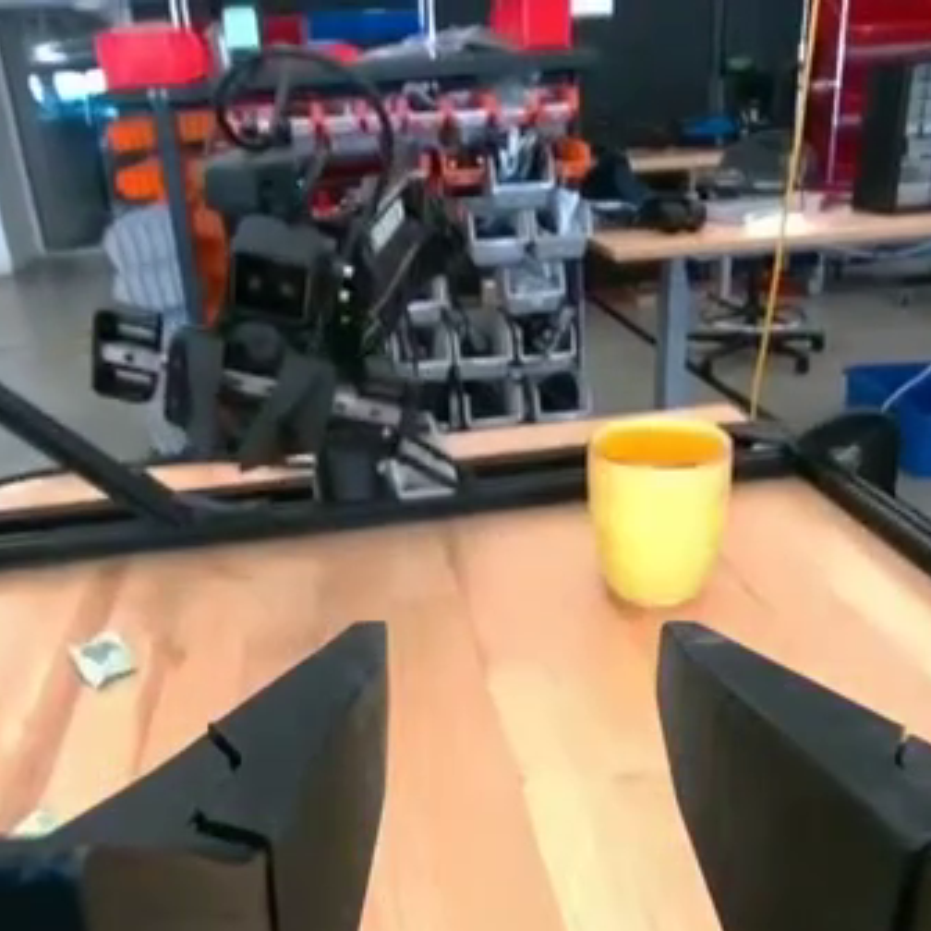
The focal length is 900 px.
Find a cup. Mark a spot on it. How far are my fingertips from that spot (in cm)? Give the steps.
Where the fingertips would meet: at (523, 658), depth ≈ 10.9 cm
Cup: at (660, 455), depth ≈ 57.1 cm
Ahead = object depth - fingertip depth = 57.1 - 10.9 = 46.2 cm
Right of the fingertips ≈ 13.2 cm
Down from the fingertips ≈ -5.0 cm
Straight-line distance = √(ahead² + right² + down²) = √(46.2² + 13.2² + (-5.0)²) = 48.3 cm
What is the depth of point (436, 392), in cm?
233.7
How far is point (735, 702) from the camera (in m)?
0.084
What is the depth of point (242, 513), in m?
0.691
